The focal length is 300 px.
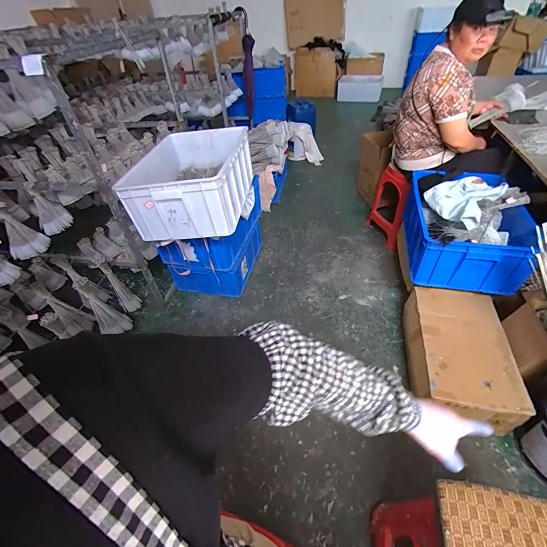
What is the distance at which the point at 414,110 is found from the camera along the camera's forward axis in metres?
1.306

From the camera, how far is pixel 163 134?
1.403 metres

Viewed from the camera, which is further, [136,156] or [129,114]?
[129,114]

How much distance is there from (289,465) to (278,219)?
1.497m

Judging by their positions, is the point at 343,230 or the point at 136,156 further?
the point at 343,230

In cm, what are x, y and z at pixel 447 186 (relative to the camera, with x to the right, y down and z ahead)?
(70.8, -35.3, 120.9)

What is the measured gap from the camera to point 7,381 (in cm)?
15.9

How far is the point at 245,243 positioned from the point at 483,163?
3.889 feet

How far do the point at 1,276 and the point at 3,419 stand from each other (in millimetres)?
1050

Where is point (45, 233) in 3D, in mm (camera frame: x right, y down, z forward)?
(-830, -145, 1078)

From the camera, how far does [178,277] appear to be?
1586mm

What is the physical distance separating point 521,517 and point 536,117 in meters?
1.695

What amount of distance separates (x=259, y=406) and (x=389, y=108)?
2198 millimetres

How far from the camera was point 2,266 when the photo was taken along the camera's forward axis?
90.8 cm

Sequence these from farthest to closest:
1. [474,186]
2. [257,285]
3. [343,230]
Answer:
[343,230]
[257,285]
[474,186]

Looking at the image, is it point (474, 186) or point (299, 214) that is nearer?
point (474, 186)

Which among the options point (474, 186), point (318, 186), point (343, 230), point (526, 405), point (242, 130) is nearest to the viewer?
point (526, 405)

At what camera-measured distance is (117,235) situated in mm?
1524

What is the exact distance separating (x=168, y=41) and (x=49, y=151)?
0.966m

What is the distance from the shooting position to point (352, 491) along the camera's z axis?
3.203 ft

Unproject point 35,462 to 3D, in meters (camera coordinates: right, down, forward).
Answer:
(-0.119, 0.095, 0.149)

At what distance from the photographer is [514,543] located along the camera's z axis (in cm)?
48.1

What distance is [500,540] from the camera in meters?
0.485
